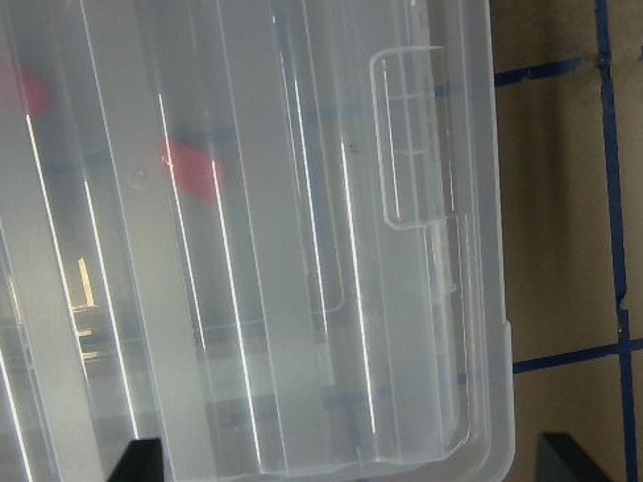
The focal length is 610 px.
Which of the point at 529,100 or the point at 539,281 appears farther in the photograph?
the point at 539,281

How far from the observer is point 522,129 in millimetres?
476

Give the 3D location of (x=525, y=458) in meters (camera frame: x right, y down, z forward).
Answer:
(0.180, 0.193, 0.547)

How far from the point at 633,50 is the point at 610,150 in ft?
0.252

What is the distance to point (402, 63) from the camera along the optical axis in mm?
310

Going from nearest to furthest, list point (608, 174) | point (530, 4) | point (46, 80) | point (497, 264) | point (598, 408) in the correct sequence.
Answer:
point (497, 264) < point (46, 80) < point (530, 4) < point (608, 174) < point (598, 408)

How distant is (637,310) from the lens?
20.42 inches

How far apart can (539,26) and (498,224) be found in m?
0.222

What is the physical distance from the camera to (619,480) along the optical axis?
1.831 feet

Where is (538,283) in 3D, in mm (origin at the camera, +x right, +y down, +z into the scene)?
(178, 35, 508)

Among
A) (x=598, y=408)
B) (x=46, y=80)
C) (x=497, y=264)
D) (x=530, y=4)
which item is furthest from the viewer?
(x=598, y=408)

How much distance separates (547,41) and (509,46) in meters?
0.029

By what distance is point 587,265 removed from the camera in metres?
0.506

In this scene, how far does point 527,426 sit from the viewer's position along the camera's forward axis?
0.540 meters

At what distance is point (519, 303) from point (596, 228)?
0.086 metres

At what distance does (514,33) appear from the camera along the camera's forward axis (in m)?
0.458

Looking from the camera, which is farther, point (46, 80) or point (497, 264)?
point (46, 80)

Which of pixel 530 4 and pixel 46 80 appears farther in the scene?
pixel 530 4

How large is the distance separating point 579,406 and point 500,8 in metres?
0.340

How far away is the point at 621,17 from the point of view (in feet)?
1.507

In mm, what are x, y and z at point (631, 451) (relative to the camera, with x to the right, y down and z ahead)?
(276, 187, 551)

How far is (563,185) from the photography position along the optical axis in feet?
1.602

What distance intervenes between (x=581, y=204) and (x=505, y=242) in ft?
0.221
